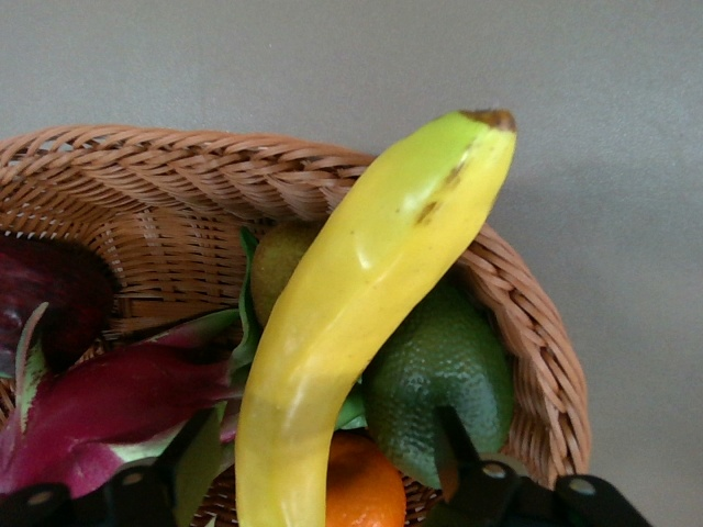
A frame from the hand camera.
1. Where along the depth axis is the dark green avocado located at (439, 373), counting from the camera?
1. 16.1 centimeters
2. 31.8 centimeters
1
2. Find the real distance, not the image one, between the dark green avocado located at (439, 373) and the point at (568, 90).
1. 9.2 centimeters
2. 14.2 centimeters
2
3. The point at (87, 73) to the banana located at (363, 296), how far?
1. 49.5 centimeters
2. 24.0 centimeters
2
